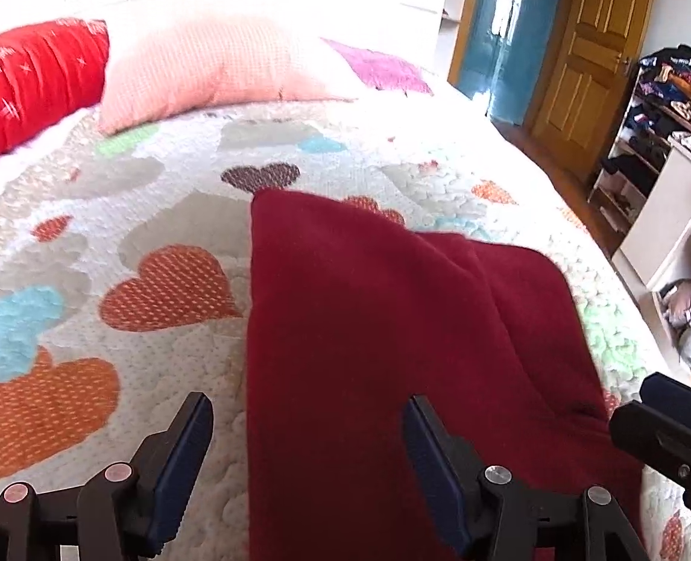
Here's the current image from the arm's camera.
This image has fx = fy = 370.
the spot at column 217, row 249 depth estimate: 27cm
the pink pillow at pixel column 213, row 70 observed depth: 44cm
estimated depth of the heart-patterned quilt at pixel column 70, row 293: 22cm
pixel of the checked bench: checked bench not found
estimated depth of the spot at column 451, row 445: 9cm
